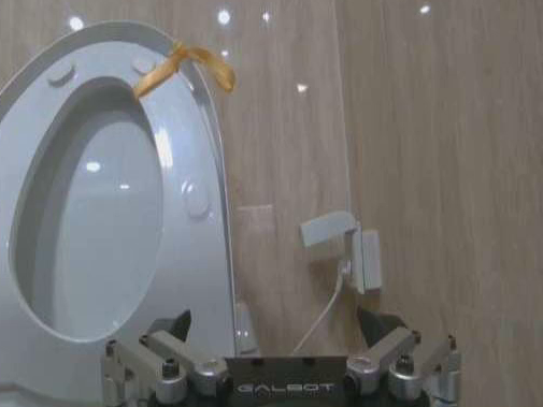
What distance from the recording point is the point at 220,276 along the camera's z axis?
17.12 inches

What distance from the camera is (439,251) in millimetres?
465

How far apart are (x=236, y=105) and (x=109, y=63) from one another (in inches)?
12.79

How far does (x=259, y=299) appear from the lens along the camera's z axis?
0.77 meters

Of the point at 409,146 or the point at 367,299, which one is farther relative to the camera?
the point at 367,299

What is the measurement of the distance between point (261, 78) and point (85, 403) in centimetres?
62.0

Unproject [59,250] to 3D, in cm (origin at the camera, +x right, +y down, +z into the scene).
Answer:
(-31.6, 5.3, 50.6)

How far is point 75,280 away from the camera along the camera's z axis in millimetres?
498

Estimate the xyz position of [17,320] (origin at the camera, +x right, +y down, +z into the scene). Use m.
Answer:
(-0.316, 0.110, 0.419)

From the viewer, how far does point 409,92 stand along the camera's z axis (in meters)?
0.52

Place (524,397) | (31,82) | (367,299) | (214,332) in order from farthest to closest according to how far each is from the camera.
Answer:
(367,299) → (31,82) → (214,332) → (524,397)

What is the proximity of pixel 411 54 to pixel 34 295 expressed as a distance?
1.932 feet

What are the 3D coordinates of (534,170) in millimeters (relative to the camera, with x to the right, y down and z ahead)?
(239, -23, 320)

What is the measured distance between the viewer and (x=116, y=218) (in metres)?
0.53

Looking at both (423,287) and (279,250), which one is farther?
(279,250)

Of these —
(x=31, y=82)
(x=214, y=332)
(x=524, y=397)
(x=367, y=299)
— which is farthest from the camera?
(x=367, y=299)

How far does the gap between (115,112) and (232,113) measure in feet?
1.02

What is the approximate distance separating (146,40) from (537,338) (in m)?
0.61

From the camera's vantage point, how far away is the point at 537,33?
30.9cm

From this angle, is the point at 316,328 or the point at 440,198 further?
the point at 316,328

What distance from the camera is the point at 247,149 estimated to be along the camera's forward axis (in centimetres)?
81.5

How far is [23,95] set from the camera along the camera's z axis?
53.8cm

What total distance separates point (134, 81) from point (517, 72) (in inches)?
19.57
